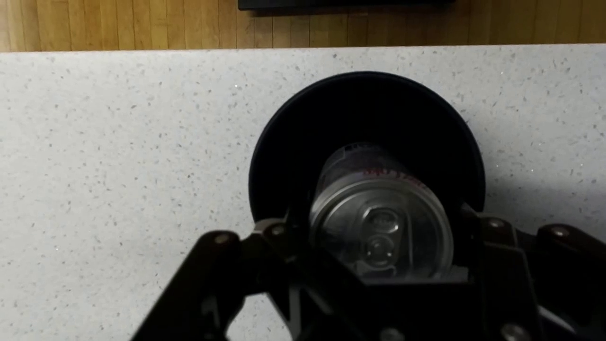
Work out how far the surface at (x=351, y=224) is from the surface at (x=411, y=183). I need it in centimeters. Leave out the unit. 2.9
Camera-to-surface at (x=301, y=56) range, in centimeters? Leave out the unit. 23.8
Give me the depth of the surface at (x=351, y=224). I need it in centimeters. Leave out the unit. 13.8
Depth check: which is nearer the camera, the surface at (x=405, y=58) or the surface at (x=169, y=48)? surface at (x=405, y=58)
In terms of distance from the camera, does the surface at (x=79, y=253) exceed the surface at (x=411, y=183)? Yes.
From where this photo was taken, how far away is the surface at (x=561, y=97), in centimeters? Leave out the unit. 22.1
